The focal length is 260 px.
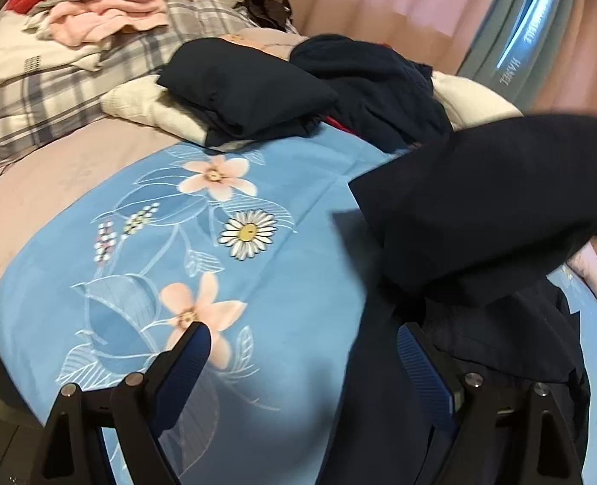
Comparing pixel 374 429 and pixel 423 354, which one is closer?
pixel 423 354

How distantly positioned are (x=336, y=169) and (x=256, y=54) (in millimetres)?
264

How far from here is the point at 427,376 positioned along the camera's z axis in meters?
0.08

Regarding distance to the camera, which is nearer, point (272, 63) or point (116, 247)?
point (116, 247)

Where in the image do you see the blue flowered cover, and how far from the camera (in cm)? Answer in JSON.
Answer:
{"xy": [145, 274], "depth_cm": 21.1}

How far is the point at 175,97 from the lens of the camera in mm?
341

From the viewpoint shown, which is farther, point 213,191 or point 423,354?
point 213,191

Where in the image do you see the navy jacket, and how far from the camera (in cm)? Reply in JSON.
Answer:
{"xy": [392, 403], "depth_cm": 18.0}

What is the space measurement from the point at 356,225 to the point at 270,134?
7.72 inches

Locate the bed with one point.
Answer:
(51, 197)

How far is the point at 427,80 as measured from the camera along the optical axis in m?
0.49

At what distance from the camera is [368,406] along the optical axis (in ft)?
0.58

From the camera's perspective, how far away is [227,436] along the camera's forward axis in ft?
0.47

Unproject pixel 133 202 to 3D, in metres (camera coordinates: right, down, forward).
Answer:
(-0.192, -0.048, 0.260)

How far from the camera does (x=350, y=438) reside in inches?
6.14

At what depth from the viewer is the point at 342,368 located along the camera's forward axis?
0.662 ft

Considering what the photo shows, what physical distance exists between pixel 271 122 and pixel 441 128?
0.36m

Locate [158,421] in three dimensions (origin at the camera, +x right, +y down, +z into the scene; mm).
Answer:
(-44, 54, 58)

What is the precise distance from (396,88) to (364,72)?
75 millimetres

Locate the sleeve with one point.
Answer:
(499, 188)

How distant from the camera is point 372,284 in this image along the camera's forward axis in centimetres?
27.2
